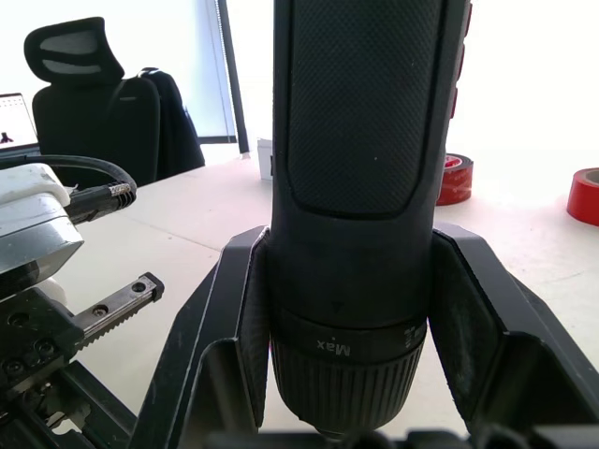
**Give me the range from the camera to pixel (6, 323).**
12.2 centimeters

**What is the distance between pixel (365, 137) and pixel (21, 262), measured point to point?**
9.4 centimeters

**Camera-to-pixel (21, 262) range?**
9.5 centimeters

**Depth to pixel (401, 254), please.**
7.1 centimeters

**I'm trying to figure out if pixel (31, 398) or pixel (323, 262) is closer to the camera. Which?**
Pixel (323, 262)

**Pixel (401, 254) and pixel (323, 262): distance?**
1.5 centimeters

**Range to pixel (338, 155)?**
6.5 centimeters

